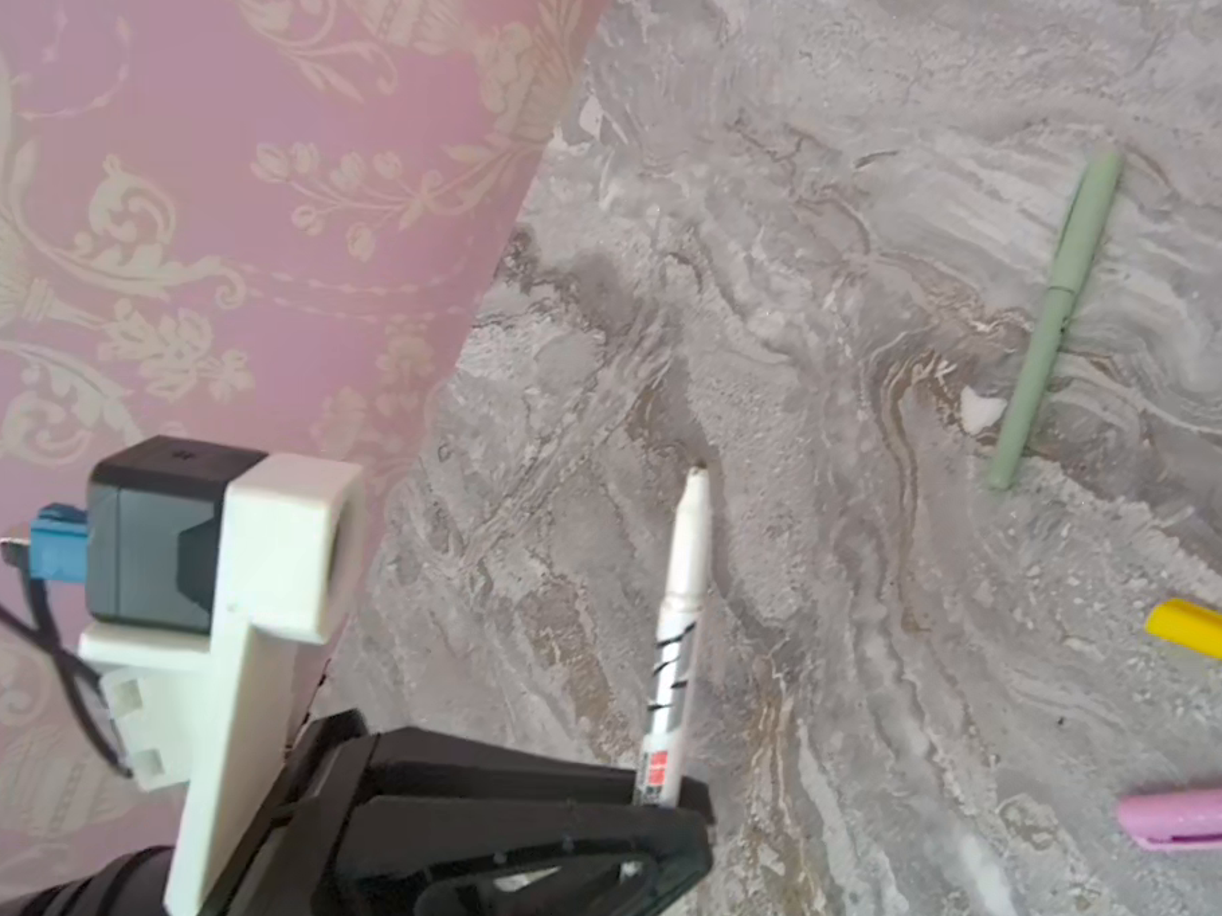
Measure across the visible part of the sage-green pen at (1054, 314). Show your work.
True size ≈ 13.8 cm
Edge pixels: (996, 490), (1109, 151)
Size in pixels = √((1109 − 996)² + (490 − 151)²) = 357 px
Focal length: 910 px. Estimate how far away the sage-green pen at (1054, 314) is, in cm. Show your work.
Depth = focal length × true size / size in pixels = 910 × 13.8 / 357 = 35.2 cm
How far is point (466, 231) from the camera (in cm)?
69.3
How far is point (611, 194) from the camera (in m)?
0.58
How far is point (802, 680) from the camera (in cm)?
41.3
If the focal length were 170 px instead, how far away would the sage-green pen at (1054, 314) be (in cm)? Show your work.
Depth = focal length × true size / size in pixels = 170 × 13.8 / 357 = 6.6 cm
